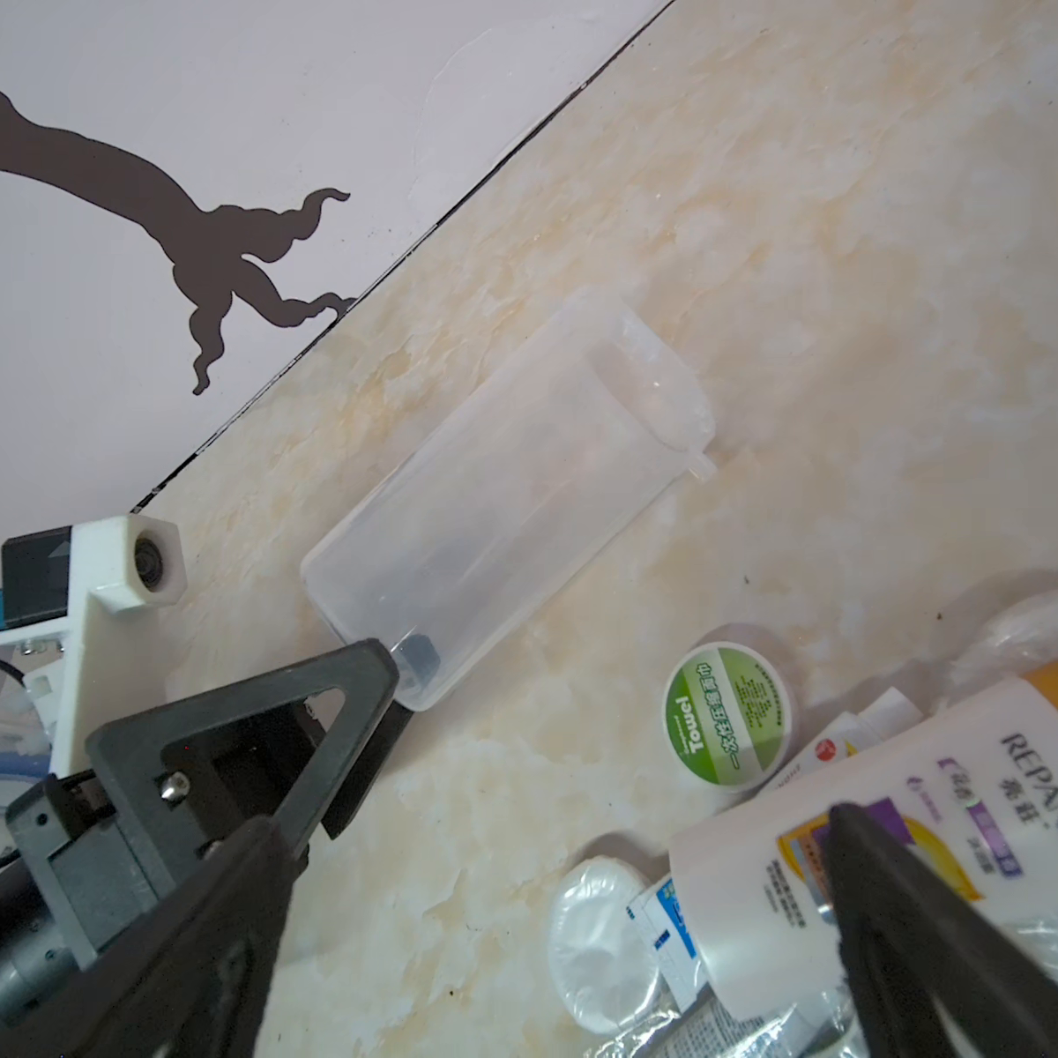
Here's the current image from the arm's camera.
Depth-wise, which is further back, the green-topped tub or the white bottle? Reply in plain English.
The farther one is the green-topped tub.

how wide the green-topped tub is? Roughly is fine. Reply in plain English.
Somewhere near 0.05 m.

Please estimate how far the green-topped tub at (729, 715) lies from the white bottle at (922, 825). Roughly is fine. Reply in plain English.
The distance is about 0.07 m.

